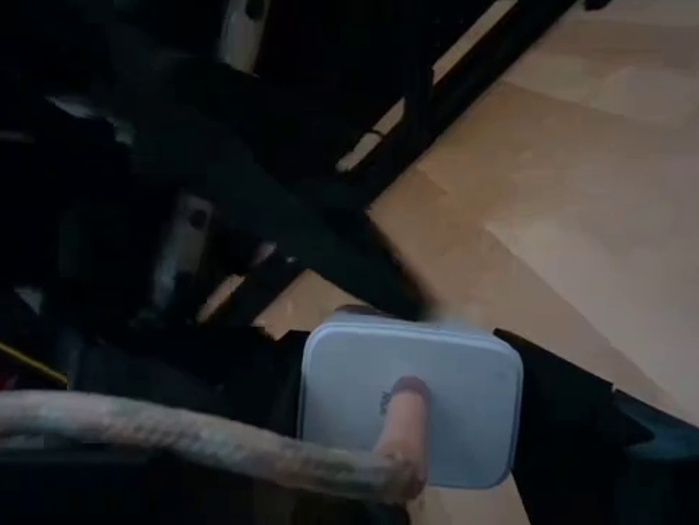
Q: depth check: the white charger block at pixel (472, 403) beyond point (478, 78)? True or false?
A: false
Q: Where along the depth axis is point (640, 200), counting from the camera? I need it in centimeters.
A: 30.6 cm
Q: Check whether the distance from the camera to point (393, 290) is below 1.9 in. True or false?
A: false
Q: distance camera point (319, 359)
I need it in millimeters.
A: 83 mm
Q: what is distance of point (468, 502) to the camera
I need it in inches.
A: 10.4 in
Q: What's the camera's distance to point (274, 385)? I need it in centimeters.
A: 7.6 cm
